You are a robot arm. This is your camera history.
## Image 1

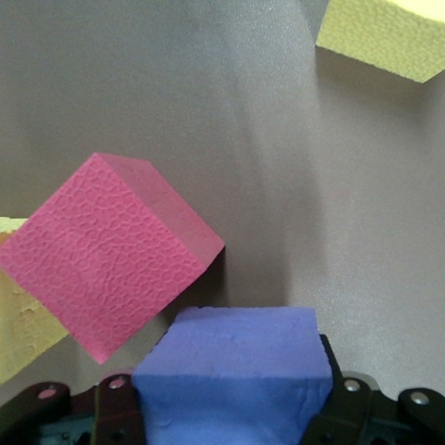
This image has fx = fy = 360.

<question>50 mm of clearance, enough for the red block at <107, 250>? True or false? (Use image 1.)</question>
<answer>False.</answer>
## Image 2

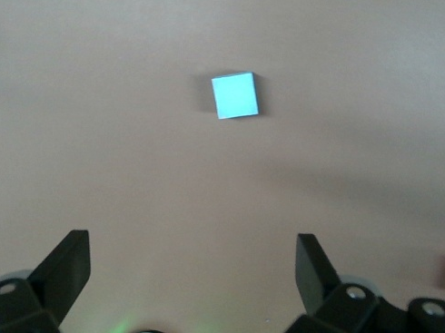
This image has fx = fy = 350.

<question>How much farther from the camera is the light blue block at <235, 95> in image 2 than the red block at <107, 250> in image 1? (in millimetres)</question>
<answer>380 mm.</answer>
